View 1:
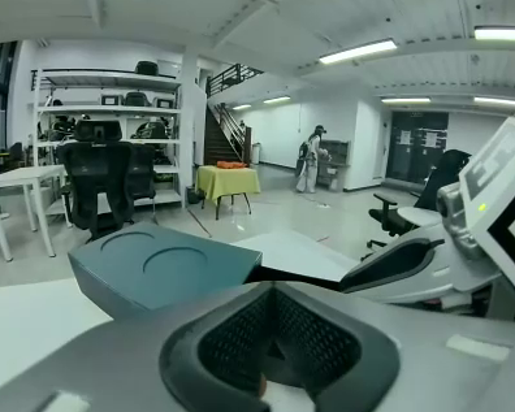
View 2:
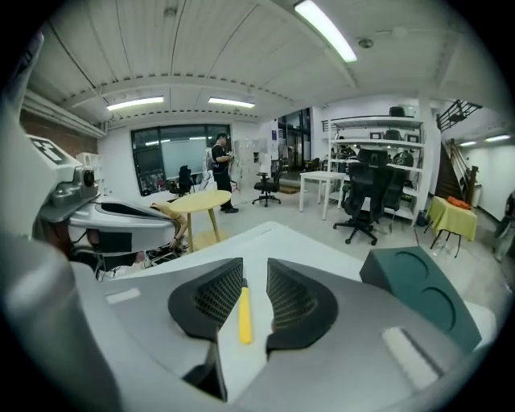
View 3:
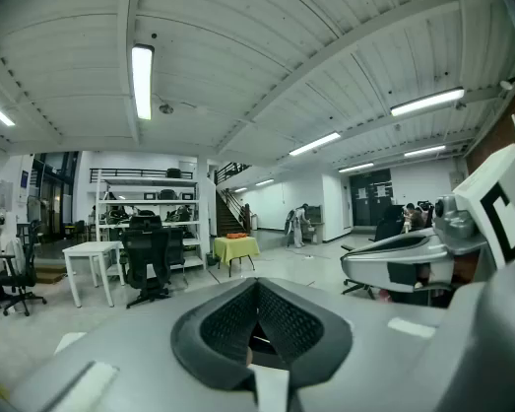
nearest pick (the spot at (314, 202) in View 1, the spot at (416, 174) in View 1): The spot at (314, 202) in View 1.
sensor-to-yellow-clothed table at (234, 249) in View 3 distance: 258cm.
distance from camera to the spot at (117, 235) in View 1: 29cm.
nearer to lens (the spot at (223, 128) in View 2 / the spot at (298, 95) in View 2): The spot at (298, 95) in View 2.
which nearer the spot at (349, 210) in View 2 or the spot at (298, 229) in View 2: The spot at (349, 210) in View 2.
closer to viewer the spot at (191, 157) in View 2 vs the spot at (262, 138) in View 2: The spot at (191, 157) in View 2.
